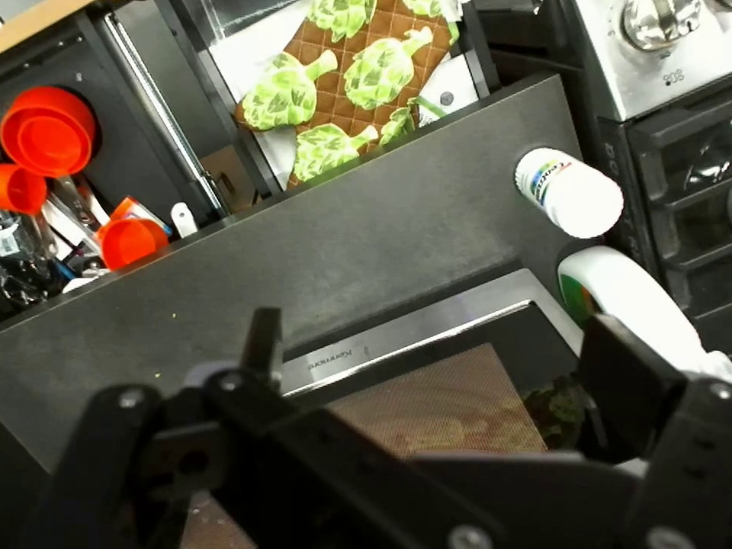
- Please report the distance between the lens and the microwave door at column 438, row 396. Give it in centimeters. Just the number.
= 47.4
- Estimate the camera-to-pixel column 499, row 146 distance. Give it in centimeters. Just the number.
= 54.7
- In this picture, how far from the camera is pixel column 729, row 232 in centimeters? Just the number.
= 52.0
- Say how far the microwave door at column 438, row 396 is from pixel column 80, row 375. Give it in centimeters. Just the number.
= 40.8
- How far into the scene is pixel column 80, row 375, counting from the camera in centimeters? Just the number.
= 61.4
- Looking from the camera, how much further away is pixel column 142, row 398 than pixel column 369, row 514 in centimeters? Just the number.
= 2.8
